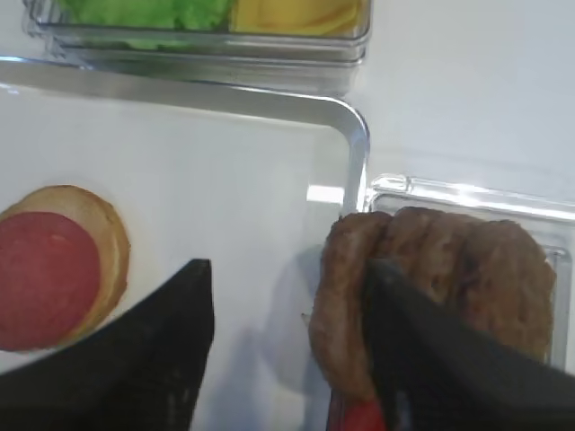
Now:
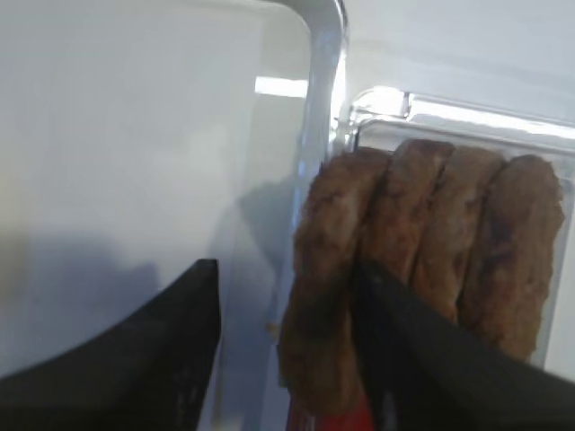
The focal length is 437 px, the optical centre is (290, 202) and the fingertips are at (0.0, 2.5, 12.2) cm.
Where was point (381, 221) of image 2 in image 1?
[380, 254]
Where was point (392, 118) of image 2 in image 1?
[398, 193]
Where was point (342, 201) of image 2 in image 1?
[350, 235]
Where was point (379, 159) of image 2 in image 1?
[383, 216]
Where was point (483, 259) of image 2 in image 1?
[459, 284]
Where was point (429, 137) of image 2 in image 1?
[426, 206]
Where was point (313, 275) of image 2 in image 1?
[331, 277]
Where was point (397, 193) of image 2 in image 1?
[392, 237]
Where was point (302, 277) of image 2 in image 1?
[324, 279]
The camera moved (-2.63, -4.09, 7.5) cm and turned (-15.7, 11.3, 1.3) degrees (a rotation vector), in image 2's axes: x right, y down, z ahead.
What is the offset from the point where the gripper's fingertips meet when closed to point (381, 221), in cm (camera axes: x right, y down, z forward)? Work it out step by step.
In image 1: (380, 254)
Lens distortion: small
Without the rotation = (380, 254) rotated by (15.7, -11.3, -1.3) degrees = (292, 132)
Parallax in x = 292 - 381 = -89 px
Pixels from centre = 292 - 290 = 2 px
Depth = (focal length · move right - pixels from centre · move ahead) / parallax = (437 · (-2.63) - 2 · 7.5) / (-89) = (-1149.31 - 15) / (-89) = -1164.31 / (-89) = 13.1 cm
Right of the camera = (x - centre x) · depth / focal length = (381 - 290) · 13.1 / 437 = 2.7 cm
Down from the camera = (y - centre y) · depth / focal length = (221 - 202) · 13.1 / 437 = 0.6 cm
From the fingertips = (right, down, depth) - fingertips = (2.7, 0.6, 13.1) - (0.0, 2.5, 12.2) = (2.7, -1.9, 0.9) cm
Would closing now pinch that exact spot? maybe
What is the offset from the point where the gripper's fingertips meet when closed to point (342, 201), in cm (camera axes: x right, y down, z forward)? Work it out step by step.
In image 1: (350, 235)
Lens distortion: small
Without the rotation = (350, 235) rotated by (15.7, -11.3, -1.3) degrees = (263, 113)
Parallax in y = 113 - 201 = -88 px
Pixels from centre = 113 - 202 = -89 px
Depth = (focal length · move down - pixels from centre · move ahead) / parallax = (437 · (-4.09) - (-89) · 7.5) / (-88) = (-1787.33 - (-667.5)) / (-88) = -1119.83 / (-88) = 12.7 cm
Right of the camera = (x - centre x) · depth / focal length = (342 - 290) · 12.7 / 437 = 1.5 cm
Down from the camera = (y - centre y) · depth / focal length = (201 - 202) · 12.7 / 437 = 0.0 cm
From the fingertips = (right, down, depth) - fingertips = (1.5, 0.0, 12.7) - (0.0, 2.5, 12.2) = (1.5, -2.5, 0.5) cm
Would closing now pinch that exact spot? no
